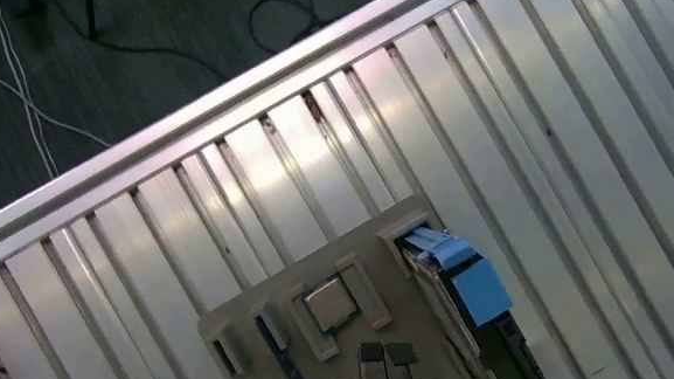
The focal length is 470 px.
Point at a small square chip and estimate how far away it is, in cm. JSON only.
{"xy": [329, 304], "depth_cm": 35.7}
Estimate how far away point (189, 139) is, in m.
0.375
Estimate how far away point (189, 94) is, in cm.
121.3
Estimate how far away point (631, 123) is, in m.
0.390
